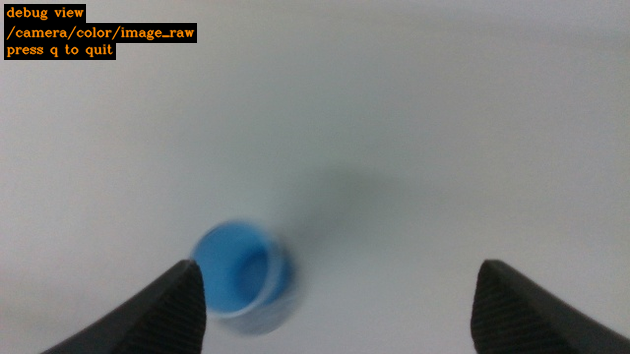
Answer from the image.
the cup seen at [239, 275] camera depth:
38.5 cm
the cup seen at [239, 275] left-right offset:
7.1 cm to the left
